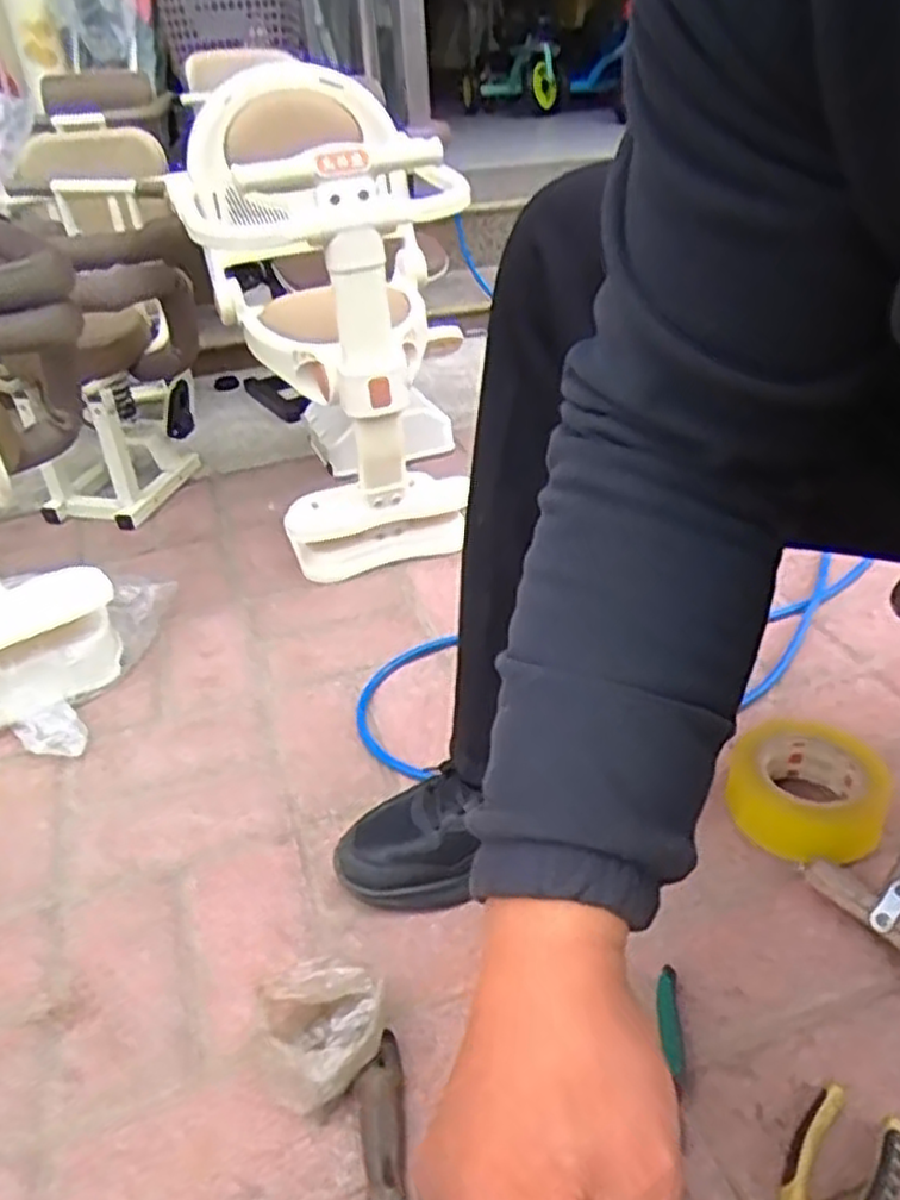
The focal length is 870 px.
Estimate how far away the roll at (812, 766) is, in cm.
73.8
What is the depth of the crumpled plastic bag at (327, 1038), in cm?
59.8
